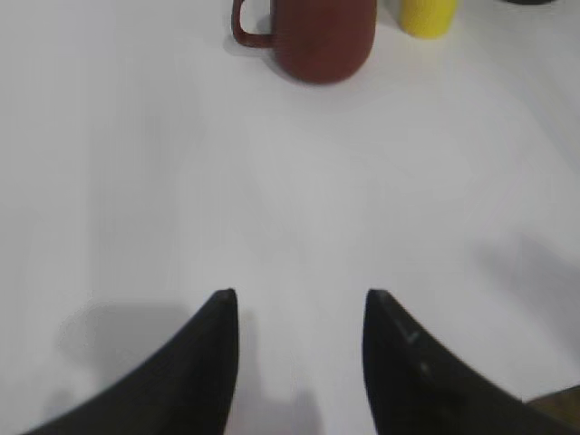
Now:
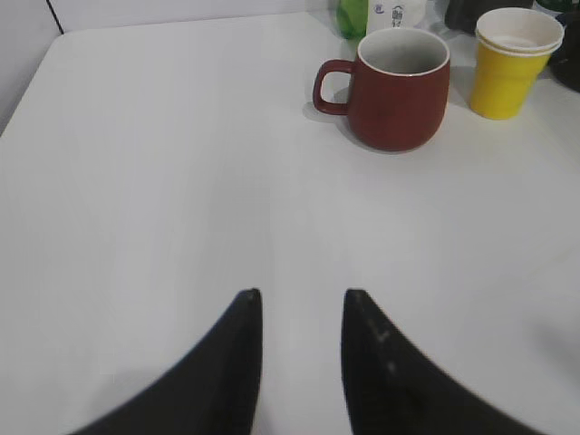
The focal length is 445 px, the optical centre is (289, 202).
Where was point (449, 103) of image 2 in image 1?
[379, 23]
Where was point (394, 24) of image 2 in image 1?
out of view
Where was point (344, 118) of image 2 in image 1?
[270, 50]
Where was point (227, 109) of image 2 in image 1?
[137, 51]
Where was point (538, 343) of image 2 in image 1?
[481, 267]
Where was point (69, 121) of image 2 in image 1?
out of view
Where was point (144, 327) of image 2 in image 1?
[76, 311]
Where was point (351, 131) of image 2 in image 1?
[278, 65]
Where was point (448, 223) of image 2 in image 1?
[387, 156]
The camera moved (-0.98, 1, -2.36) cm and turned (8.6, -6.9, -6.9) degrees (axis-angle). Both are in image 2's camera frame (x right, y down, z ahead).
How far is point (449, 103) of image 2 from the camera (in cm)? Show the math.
Match in image 1: (379, 23)
Lens distortion: small
Corrected for the turn = (379, 23) rotated by (-8.6, 6.9, 6.9) degrees = (448, 107)
Parallax in y = 107 − 103 = 4 px, too small to triangulate
Depth ≈ 45.7 cm
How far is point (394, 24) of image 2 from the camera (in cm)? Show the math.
Match in image 1: out of view, so can't triangulate
Depth ≈ 44.3 cm
